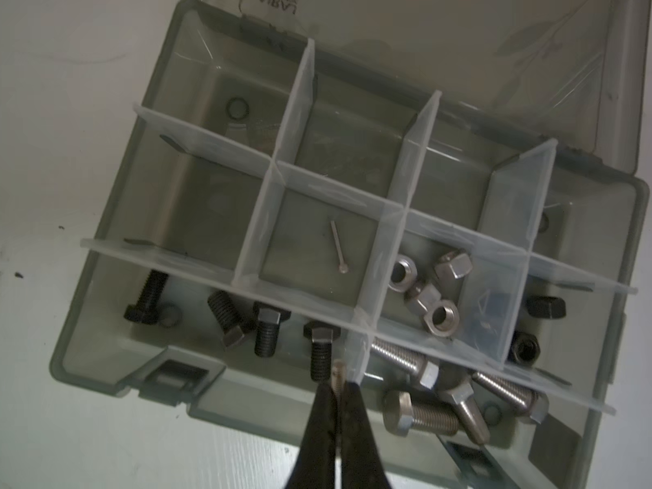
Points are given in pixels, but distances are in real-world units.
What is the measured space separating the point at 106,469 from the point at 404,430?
0.639ft

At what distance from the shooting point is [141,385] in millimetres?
146

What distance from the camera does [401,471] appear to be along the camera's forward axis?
14.5 cm

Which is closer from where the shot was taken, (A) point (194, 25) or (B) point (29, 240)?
(A) point (194, 25)

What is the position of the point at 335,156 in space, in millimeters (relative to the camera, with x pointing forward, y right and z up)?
(194, 7, 59)

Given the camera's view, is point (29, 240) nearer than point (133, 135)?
No

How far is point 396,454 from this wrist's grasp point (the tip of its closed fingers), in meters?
0.096

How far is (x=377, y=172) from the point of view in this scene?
0.195 meters

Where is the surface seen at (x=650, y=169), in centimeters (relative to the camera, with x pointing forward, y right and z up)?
(21.2, 27.2, 5.9)

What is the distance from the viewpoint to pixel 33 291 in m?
0.188

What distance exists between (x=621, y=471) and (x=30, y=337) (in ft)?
1.433

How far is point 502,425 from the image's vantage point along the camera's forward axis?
0.195 m

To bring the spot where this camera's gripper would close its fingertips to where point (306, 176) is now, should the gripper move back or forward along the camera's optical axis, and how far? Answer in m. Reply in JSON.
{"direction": "forward", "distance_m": 0.049}

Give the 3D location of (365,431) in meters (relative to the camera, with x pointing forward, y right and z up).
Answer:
(0.071, 0.011, -0.046)

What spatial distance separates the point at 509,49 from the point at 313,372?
0.266m

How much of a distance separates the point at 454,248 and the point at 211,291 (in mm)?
174

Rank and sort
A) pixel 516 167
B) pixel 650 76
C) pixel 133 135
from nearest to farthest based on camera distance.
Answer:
pixel 133 135 → pixel 516 167 → pixel 650 76

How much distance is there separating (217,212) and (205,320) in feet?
0.225

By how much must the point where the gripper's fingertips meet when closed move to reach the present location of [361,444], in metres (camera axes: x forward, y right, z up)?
(-0.028, 0.004, 0.005)

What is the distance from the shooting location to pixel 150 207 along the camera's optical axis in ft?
0.569

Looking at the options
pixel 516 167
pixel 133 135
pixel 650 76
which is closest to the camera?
pixel 133 135

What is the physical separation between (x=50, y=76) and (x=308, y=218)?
0.195m

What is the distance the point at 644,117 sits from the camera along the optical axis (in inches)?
8.45

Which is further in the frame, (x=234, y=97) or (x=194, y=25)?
(x=234, y=97)

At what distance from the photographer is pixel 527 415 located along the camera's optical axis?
17.6cm

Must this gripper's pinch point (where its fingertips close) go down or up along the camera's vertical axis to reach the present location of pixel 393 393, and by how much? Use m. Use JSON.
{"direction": "down", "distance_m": 0.042}

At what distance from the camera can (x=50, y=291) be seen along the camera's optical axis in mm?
188
